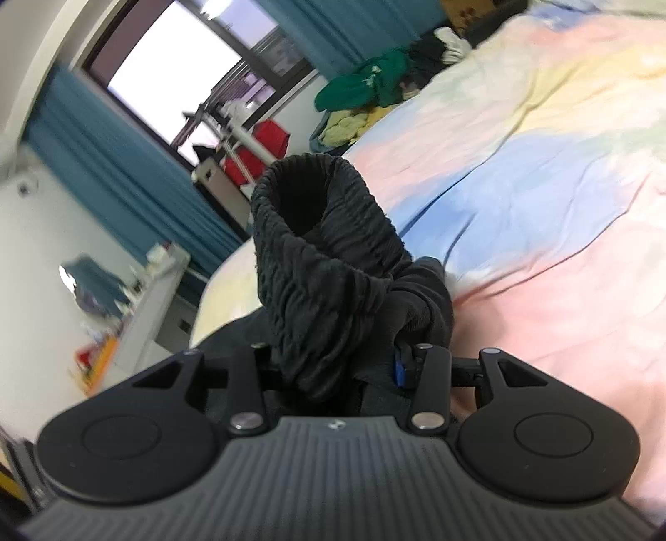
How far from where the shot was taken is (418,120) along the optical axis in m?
0.631

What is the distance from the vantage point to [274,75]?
173.0 centimetres

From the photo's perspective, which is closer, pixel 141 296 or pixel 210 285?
pixel 210 285

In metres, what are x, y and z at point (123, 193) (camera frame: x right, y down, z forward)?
(-1.557, -0.499, 1.806)

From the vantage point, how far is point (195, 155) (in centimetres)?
198.6

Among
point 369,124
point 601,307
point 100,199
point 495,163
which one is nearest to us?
point 601,307

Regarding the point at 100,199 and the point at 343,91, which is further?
the point at 100,199

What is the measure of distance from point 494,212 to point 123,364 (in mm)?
1537

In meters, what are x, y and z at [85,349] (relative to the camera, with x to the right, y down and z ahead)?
(-1.482, 0.511, 1.310)

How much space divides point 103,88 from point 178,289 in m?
1.747

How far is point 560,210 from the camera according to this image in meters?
0.277

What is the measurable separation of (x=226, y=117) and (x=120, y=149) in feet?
3.656

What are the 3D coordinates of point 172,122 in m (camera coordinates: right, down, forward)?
(-1.203, -1.019, 1.843)

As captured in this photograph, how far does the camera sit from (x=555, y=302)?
230 millimetres

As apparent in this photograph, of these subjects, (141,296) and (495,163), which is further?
(141,296)

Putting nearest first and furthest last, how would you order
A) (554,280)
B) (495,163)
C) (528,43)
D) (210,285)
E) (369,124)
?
(554,280)
(495,163)
(528,43)
(210,285)
(369,124)

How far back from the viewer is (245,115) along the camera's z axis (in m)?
1.828

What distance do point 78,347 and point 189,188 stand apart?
4.205 ft

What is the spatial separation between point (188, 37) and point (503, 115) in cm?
209.7

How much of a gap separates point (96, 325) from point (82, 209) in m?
1.041

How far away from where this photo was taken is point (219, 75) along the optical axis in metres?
1.698

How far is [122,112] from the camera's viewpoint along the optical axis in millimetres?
1613

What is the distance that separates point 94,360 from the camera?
1.101 metres
